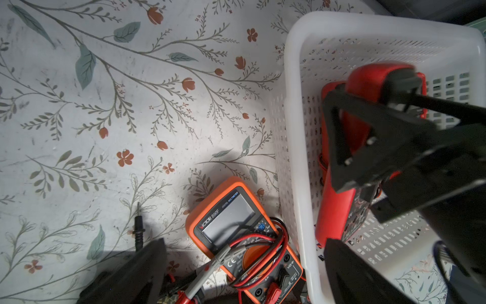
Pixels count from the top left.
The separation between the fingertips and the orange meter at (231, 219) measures 10 centimeters.
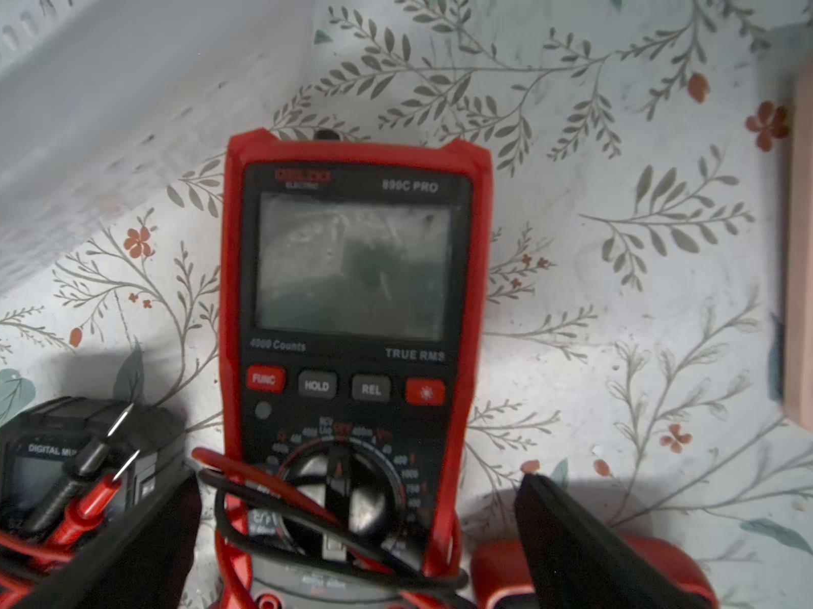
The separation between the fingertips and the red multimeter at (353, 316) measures 5 centimeters.
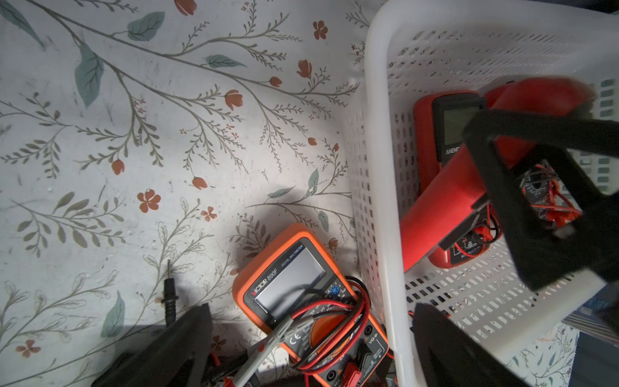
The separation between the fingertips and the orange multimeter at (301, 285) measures 9 centimeters.
